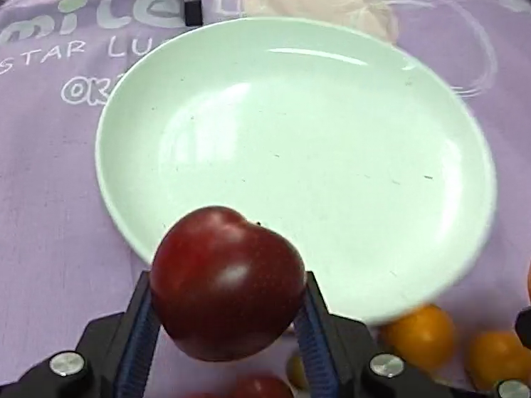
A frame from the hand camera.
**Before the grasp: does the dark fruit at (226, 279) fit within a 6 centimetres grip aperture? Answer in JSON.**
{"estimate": true}

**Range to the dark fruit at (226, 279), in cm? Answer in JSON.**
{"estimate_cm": 9.5}

